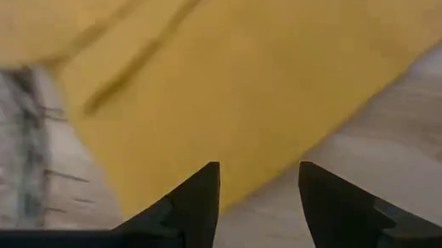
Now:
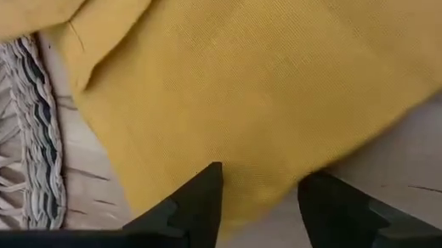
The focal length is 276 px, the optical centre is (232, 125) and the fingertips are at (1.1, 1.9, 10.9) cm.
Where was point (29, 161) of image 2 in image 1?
[9, 165]
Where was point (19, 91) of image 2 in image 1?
[6, 102]
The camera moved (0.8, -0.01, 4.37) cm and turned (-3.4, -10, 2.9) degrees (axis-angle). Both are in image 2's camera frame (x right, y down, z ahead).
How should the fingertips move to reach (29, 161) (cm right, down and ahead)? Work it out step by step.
In image 1: (9, 165)
Lens distortion: small
Without the rotation = (9, 165) rotated by (3.4, 10, -2.9) degrees = (82, 154)
Parallax in x = 82 − 29 = 53 px
Pixels from centre = 82 − 232 = -150 px
Depth = (focal length × move right − pixels from centre × move ahead) / parallax = (276 × 0.8 − (-150) × 4.37) / 53 = (220.8 − (-655.5)) / 53 = 876.3 / 53 = 16.5 cm
Right of the camera ≈ -12.3 cm
Down from the camera ≈ 2.2 cm
From the fingertips = (right, down, depth) − fingertips = (-12.3, 2.2, 16.5) − (1.1, 1.9, 10.9) = (-13.4, 0.3, 5.6) cm
If I closed now, would that point be between the fingertips? no
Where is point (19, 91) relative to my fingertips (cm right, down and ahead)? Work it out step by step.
In image 1: (6, 102)
Lens distortion: small
Without the rotation = (6, 102) rotated by (3.4, 10, -2.9) degrees = (75, 98)
Parallax in x = 75 − 19 = 56 px
Pixels from centre = 75 − 232 = -157 px
Depth = (focal length × move right − pixels from centre × move ahead) / parallax = (276 × 0.8 − (-157) × 4.37) / 56 = (220.8 − (-686.09)) / 56 = 906.89 / 56 = 16.2 cm
Right of the camera ≈ -12.7 cm
Down from the camera ≈ -2.0 cm
From the fingertips = (right, down, depth) − fingertips = (-12.7, -2.0, 16.2) − (1.1, 1.9, 10.9) = (-13.8, -3.9, 5.3) cm
If I closed now, would that point be between the fingertips? no
